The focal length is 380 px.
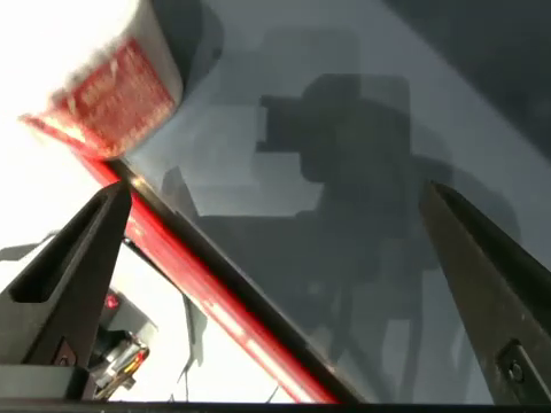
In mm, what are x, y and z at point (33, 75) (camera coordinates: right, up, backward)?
(-64, 35, -94)

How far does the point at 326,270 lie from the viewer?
0.172 meters

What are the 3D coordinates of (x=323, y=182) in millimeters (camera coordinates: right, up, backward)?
(21, 11, -175)

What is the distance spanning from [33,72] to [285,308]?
0.129 m

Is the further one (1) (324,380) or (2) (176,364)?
(2) (176,364)

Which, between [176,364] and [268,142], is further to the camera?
[176,364]

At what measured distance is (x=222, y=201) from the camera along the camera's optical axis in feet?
0.560

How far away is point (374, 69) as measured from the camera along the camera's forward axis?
18.1 cm

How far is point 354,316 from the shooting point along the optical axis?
0.171 meters

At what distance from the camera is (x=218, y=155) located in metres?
0.172

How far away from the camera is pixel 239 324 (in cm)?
16.6

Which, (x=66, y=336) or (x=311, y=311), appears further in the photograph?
(x=311, y=311)

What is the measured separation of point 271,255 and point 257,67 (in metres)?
0.088

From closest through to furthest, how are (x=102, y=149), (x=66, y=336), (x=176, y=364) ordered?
(x=66, y=336) < (x=102, y=149) < (x=176, y=364)

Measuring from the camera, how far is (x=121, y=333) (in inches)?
37.21

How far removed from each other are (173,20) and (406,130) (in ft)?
0.398

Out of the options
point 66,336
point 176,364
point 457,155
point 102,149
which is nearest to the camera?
point 66,336

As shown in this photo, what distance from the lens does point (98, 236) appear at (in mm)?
98

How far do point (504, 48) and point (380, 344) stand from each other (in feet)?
0.491

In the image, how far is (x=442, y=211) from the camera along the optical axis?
118 mm

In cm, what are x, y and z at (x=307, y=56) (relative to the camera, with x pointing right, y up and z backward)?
(1.5, 7.0, -17.9)

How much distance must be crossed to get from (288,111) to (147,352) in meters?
0.939

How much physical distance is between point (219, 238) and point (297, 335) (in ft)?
0.182
